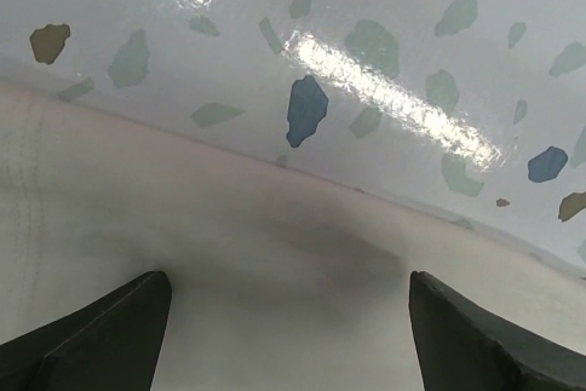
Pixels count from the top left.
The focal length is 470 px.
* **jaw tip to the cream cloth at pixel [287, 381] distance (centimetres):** 4.6
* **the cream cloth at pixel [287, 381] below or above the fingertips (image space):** below
